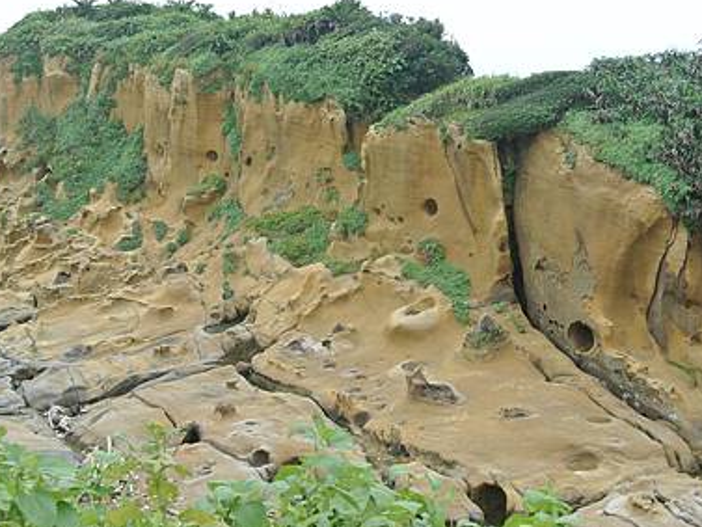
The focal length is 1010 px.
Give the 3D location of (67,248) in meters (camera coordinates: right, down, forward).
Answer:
(-5.11, -0.27, 18.46)

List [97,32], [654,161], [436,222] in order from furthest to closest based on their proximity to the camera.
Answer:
[97,32] > [436,222] > [654,161]

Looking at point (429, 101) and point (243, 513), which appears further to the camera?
point (429, 101)

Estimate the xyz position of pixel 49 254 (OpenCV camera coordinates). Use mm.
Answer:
(-5487, -175, 18621)

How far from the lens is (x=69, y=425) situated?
11.7m

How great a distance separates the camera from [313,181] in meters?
16.1

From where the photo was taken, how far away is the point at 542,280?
12.8m

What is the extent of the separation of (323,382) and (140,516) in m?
8.47

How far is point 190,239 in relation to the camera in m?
17.4

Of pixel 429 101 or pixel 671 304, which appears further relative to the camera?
pixel 429 101

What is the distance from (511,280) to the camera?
13.1m

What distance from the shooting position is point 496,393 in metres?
11.5

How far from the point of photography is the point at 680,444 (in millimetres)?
10570

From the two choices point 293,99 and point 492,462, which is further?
point 293,99

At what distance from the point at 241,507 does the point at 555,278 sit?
9.13 meters

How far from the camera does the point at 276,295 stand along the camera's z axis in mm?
14423

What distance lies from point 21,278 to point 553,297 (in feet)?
32.8

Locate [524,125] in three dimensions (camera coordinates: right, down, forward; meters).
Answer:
(2.19, -1.75, 12.69)

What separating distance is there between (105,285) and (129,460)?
12.8 metres

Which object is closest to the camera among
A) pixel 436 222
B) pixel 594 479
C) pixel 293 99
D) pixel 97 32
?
pixel 594 479

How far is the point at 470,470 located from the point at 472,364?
212 centimetres

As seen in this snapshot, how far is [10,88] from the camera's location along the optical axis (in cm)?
2434

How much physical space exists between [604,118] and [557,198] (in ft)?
3.83
